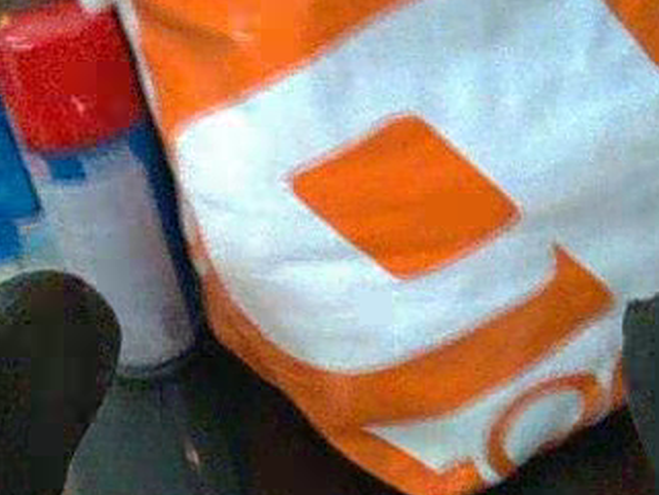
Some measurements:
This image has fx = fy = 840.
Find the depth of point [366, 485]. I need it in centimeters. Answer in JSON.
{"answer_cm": 36.9}

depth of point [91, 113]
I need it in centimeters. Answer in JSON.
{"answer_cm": 34.3}

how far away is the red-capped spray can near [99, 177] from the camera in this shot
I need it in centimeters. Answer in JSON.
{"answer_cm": 36.6}

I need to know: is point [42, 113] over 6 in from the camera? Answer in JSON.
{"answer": true}

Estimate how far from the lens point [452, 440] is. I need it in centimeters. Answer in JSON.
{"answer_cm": 33.3}

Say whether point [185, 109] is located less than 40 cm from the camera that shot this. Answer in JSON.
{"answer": true}

